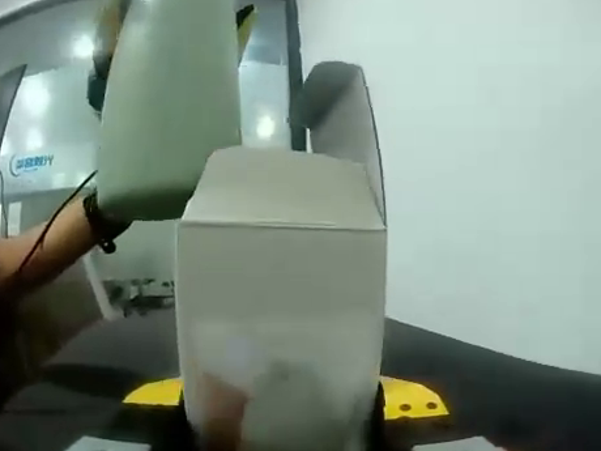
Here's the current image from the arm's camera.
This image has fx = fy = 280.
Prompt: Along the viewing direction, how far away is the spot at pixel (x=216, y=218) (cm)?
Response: 6.9 centimeters

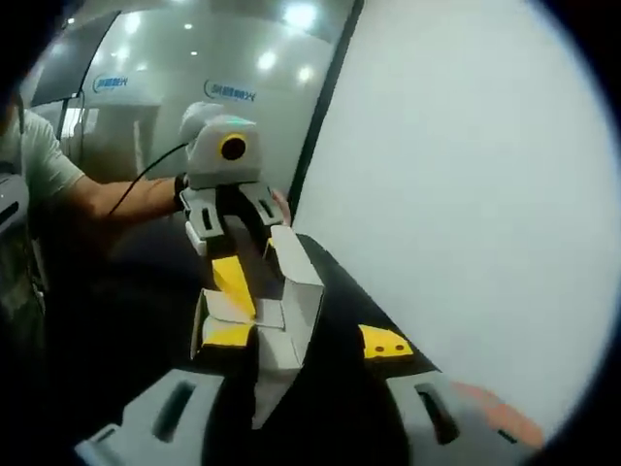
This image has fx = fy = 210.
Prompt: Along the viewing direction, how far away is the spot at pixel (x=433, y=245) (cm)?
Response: 40.0 centimeters

